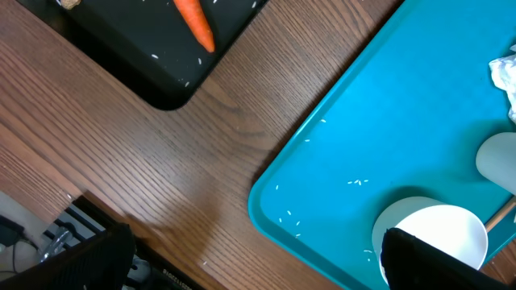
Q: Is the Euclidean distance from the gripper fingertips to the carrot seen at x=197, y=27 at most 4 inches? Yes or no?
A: no
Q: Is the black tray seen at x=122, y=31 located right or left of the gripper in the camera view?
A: left
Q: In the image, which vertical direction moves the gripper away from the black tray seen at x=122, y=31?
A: down
